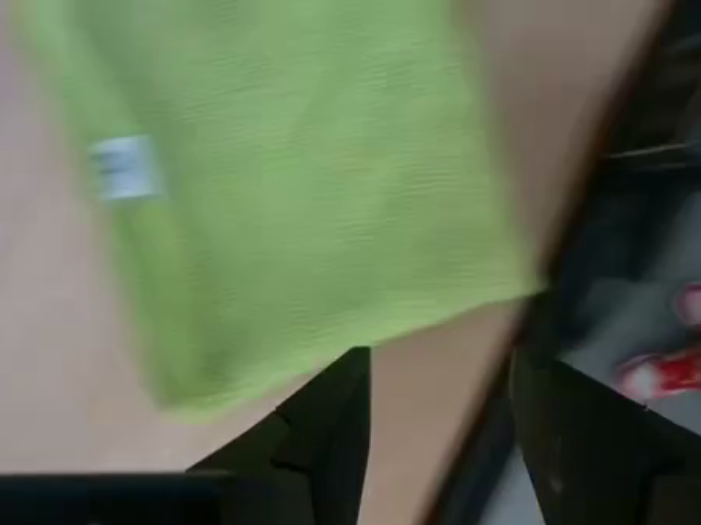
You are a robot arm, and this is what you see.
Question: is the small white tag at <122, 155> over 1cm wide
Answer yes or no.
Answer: yes

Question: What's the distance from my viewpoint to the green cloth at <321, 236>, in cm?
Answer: approximately 19.8cm

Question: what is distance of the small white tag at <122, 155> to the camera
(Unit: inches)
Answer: approximately 7.4in

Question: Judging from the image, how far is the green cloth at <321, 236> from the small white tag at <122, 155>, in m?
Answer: approximately 0.080m

